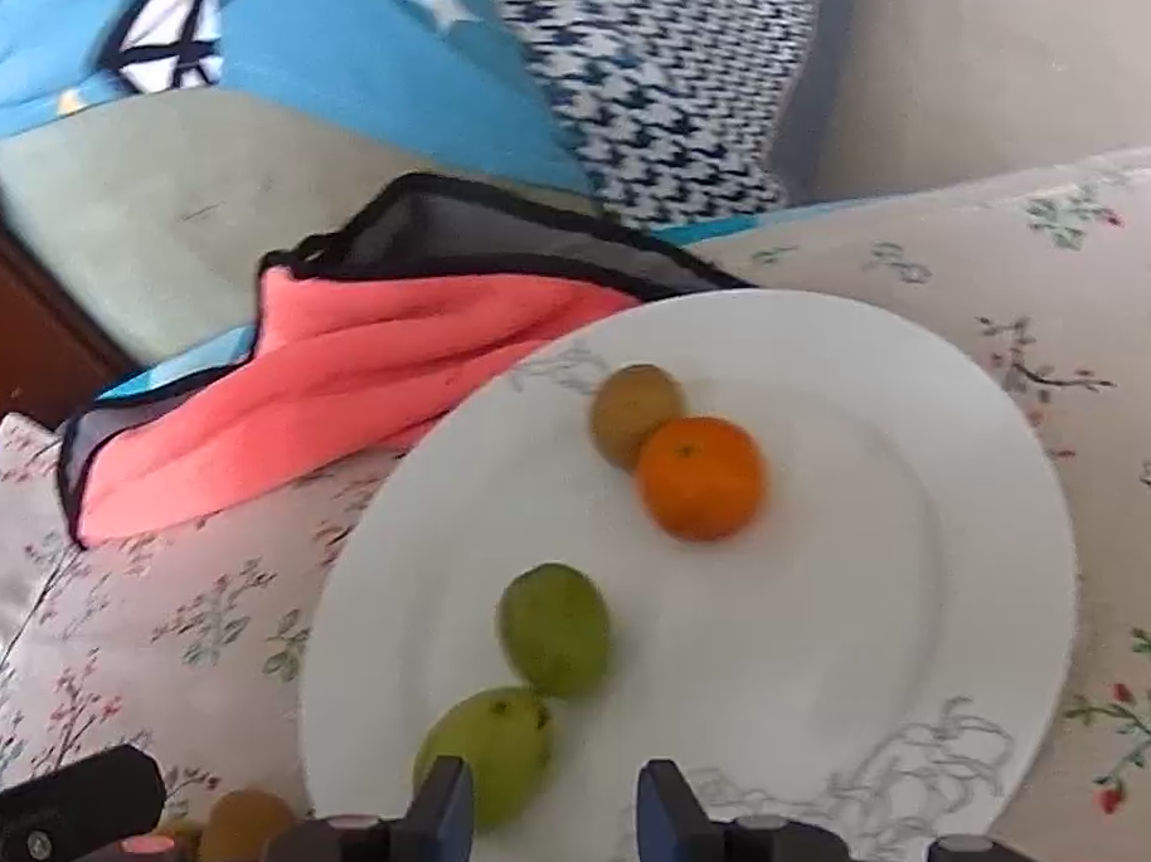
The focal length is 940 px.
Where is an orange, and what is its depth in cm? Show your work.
Location: (700, 472)
Endpoints: (636, 478), (765, 478)
Size in the image = 765 - 636 = 129 px
Real size ~ 3.2 cm
Distance = focal length * real size / size in the image = 940 * 3.2 / 129 = 23.3 cm
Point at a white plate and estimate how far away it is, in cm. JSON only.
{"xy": [855, 666], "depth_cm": 20.3}
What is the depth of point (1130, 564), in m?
0.188
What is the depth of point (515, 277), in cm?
30.6
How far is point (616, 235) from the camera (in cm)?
33.9
